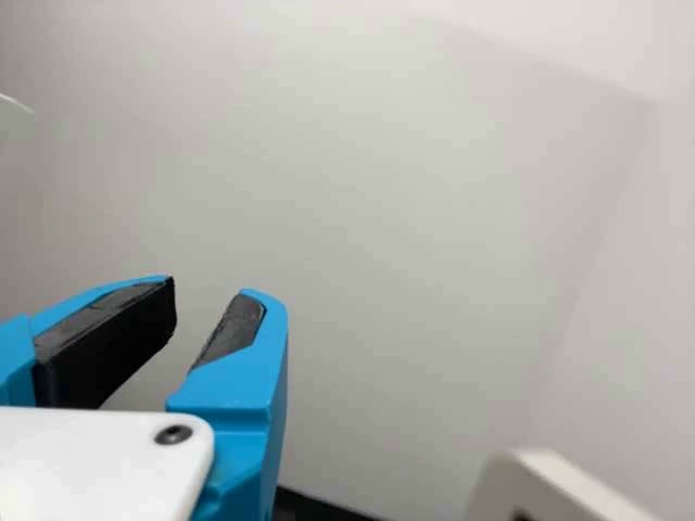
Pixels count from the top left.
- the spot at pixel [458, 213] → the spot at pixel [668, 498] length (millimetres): 640
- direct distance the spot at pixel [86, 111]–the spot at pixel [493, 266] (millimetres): 756
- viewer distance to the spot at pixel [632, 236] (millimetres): 879
